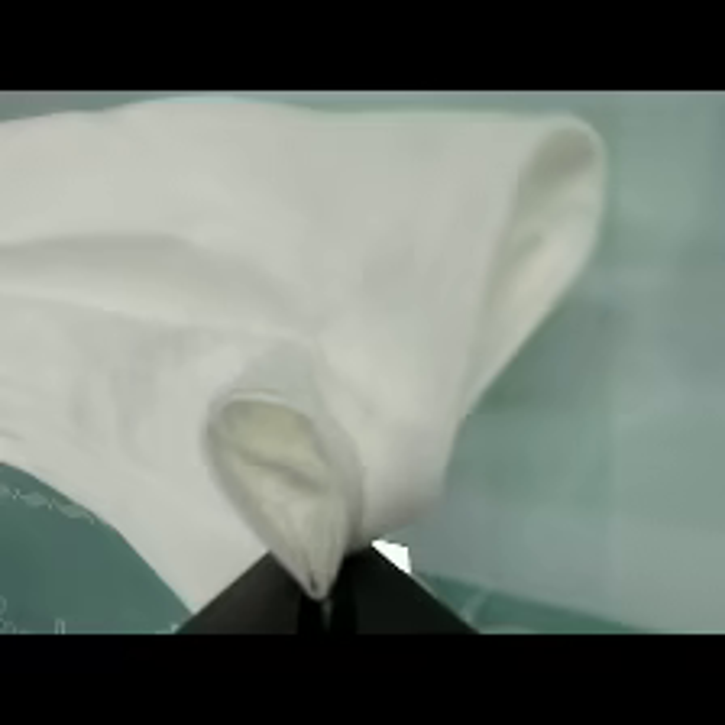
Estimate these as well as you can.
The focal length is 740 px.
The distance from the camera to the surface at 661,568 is 0.233 m.
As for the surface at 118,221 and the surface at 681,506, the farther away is the surface at 118,221.
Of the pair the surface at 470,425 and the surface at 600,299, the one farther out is the surface at 470,425.
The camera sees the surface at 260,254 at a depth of 0.234 m.
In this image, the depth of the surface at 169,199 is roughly 0.247 m.
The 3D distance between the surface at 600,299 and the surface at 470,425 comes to 0.063 m.
